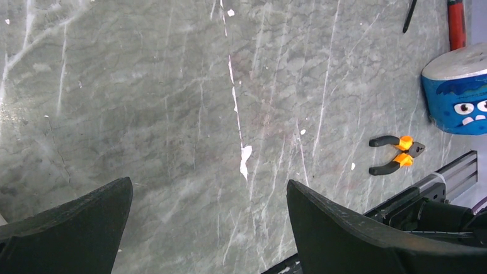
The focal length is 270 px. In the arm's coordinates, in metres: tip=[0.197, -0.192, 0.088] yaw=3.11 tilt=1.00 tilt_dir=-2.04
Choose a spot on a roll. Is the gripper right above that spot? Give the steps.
Roll: pixel (454, 74)
Going straight down, the gripper lands at: (156, 172)
Error right in the picture ≈ 0.417 m
Error up in the picture ≈ 0.131 m
Picture right, in the arm's axes = (cos(yaw), sin(yaw)) = (cos(3.11), sin(3.11)) = (-1.000, 0.032)
Picture up, in the arm's axes = (-sin(yaw), cos(yaw)) = (-0.032, -1.000)
Move = error right × picture right + error up × picture up = 0.417 × (-1.000, 0.032) + 0.131 × (-0.032, -1.000) = (-0.421, -0.118) m
Goal = tip + move = (0.197, -0.192) + (-0.421, -0.118) = (-0.224, -0.310) m
Length of the move = √((-0.421)² + (-0.118)²) = 0.437 m
Lined up (within 0.02 m)? 0.437 ≥ 0.02, so no
